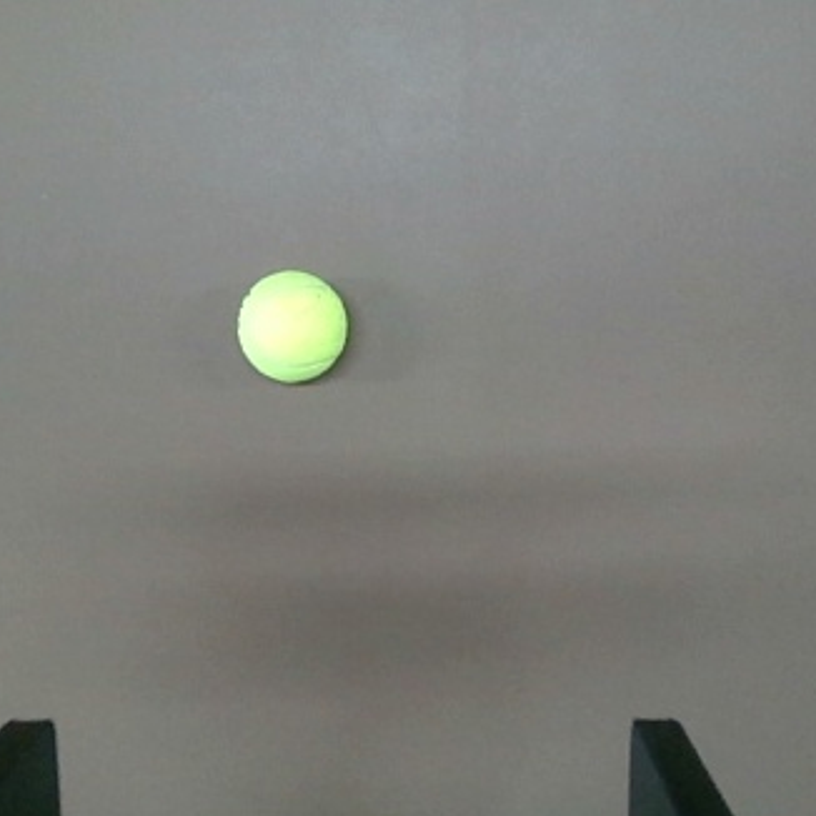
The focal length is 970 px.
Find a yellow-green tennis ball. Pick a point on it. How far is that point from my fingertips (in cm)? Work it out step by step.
Where the fingertips would meet: at (347, 735), depth ≈ 16.4 cm
Yellow-green tennis ball: at (291, 314), depth ≈ 57.2 cm
Ahead = object depth − fingertip depth = 57.2 − 16.4 = 40.8 cm
Right of the fingertips ≈ -5.8 cm
Down from the fingertips ≈ -9.4 cm
Distance = √(ahead² + right² + down²) = √(40.8² + (-5.8)² + (-9.4)²) = 42.3 cm
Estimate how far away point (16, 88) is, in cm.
60.8
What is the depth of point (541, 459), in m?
0.626
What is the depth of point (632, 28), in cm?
58.8
